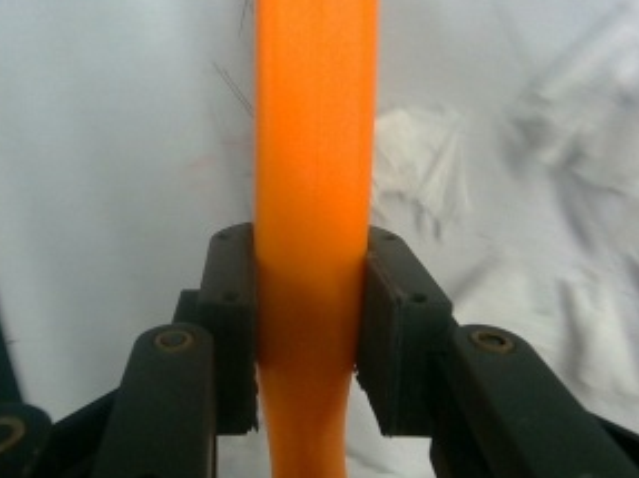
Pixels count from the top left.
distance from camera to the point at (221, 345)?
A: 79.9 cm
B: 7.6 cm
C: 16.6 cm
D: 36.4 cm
B
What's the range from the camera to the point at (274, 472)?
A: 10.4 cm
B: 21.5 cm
A
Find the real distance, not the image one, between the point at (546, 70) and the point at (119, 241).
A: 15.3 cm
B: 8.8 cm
A
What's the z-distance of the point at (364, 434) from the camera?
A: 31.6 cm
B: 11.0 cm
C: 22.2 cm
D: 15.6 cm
D
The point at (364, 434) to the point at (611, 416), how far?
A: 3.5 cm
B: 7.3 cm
B
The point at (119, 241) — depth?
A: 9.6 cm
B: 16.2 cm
B
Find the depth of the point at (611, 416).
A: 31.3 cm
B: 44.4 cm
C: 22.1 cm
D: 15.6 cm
D
